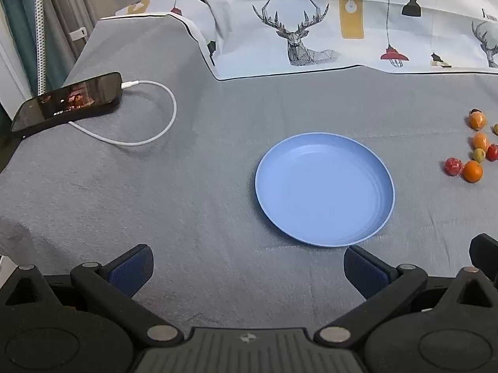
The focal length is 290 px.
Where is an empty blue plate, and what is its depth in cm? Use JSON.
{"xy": [325, 190], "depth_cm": 41.0}
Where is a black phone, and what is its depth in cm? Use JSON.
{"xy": [68, 101], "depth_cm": 31.1}
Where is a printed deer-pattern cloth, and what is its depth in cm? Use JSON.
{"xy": [338, 19], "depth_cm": 63.4}
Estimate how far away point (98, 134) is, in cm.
30.1
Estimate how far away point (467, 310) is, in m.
0.058
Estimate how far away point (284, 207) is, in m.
0.396
